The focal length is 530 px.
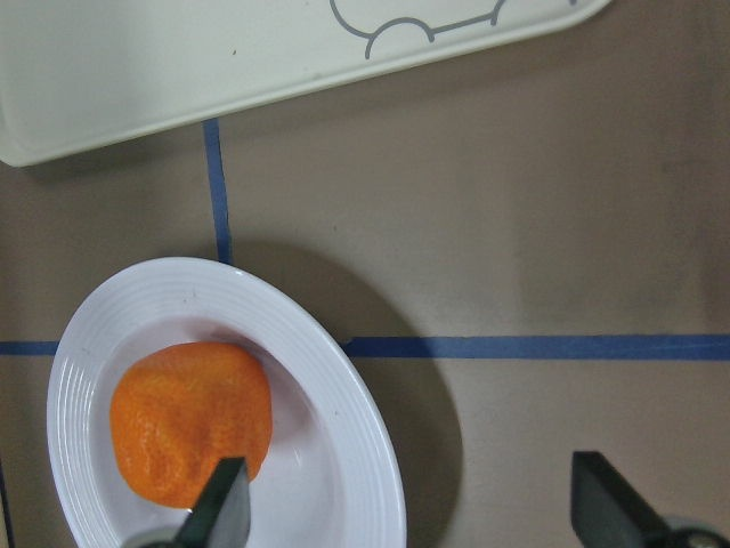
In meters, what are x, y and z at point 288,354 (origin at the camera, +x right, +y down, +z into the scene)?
(-0.037, 0.037, 0.245)

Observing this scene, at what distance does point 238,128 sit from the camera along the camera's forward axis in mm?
270

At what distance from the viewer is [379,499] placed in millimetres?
233

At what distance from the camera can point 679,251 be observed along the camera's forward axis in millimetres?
197

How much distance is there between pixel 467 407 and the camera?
239 millimetres

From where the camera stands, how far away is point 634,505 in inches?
4.53

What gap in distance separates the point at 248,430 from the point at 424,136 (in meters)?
0.153

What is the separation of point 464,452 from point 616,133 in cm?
14.9

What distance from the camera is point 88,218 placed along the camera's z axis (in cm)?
32.3

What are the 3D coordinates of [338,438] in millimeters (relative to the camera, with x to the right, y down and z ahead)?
(-13, 74, 240)

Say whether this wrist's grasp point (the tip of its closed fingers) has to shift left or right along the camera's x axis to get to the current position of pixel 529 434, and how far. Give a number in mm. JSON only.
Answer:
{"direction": "right", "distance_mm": 58}

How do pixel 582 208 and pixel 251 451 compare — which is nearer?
pixel 582 208

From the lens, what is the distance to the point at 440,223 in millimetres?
233

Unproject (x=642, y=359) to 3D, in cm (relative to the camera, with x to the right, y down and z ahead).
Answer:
(10.7, 3.3, 20.6)

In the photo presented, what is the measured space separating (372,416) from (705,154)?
0.162m

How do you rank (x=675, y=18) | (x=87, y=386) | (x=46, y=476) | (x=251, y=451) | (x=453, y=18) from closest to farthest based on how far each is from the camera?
(x=675, y=18) < (x=453, y=18) < (x=251, y=451) < (x=87, y=386) < (x=46, y=476)

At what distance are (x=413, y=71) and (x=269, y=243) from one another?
0.109 metres

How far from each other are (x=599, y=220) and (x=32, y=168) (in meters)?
0.335

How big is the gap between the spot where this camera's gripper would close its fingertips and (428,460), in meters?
0.096

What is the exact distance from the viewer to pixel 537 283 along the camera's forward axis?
0.219 m

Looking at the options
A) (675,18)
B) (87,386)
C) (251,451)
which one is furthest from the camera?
(87,386)

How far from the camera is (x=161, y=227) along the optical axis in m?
0.300

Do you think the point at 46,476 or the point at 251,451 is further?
the point at 46,476

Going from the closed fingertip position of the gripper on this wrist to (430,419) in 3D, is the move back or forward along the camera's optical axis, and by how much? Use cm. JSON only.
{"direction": "forward", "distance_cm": 8.7}

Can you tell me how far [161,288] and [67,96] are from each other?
143 mm

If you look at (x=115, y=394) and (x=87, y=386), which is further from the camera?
(x=87, y=386)

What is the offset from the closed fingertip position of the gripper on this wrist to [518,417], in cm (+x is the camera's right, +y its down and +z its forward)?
(5.4, 0.4, 6.9)
